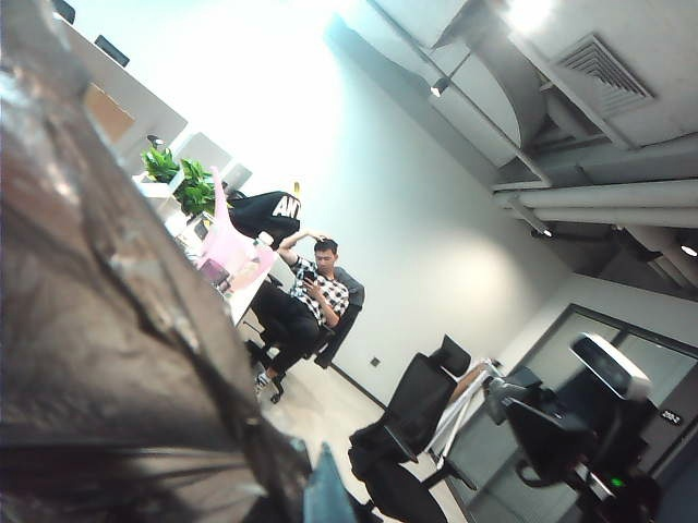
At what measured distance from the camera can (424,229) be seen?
212.26 inches

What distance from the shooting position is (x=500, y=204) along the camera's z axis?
18.515 feet

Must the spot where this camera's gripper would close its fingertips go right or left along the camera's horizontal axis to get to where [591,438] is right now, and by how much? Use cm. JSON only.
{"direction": "right", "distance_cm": 20.9}

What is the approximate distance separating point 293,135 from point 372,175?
2.962 ft

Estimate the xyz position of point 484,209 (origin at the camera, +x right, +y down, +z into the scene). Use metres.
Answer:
(1.434, -0.607, 5.612)

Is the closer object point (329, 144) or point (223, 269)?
point (223, 269)

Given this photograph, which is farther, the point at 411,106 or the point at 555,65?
the point at 411,106

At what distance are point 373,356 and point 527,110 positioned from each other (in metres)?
2.909

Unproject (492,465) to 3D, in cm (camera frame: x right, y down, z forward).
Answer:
(129.2, 195.3, 479.0)

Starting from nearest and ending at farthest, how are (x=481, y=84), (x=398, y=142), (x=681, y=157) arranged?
(x=681, y=157) < (x=481, y=84) < (x=398, y=142)

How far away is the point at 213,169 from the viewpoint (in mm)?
1644

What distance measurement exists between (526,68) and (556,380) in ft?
9.644

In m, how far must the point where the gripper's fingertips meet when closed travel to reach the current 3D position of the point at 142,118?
1.901

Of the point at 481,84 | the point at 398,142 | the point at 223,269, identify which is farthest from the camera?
the point at 398,142

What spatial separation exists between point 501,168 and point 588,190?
1591 millimetres

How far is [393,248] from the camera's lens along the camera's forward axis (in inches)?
208.05

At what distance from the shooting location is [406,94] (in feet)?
17.170

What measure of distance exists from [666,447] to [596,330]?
1.565m

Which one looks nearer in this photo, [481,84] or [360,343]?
[481,84]

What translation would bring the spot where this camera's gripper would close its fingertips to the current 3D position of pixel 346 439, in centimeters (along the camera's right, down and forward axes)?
(-8.6, 137.7, 387.9)

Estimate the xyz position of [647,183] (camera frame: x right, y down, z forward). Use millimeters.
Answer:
(2034, -561, 3504)

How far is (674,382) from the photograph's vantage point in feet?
13.045

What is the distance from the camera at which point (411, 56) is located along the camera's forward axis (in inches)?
181.89

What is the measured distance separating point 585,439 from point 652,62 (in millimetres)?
3460

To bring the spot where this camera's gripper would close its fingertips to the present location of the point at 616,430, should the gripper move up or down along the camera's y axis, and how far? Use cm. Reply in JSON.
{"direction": "down", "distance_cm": 11.0}

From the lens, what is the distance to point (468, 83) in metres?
4.579

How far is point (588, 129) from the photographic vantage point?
4.615 m
